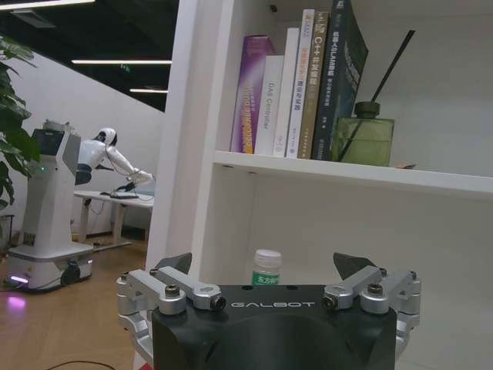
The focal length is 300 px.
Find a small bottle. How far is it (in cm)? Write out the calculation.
Pixel: (267, 260)
Edge pixels: (254, 266), (280, 269)
Apparent size = √((280 − 254)² + (269 − 266)²) = 26 px
Actual size ≈ 3.9 cm
Distance = focal length × actual size ÷ apparent size = 300 × 3.9 ÷ 26 = 45.0 cm
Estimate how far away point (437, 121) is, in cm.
56.5
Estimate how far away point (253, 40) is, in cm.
49.2
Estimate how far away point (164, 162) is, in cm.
73.8
